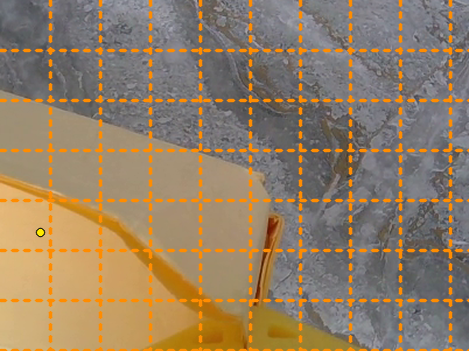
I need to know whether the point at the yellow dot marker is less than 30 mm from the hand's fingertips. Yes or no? no
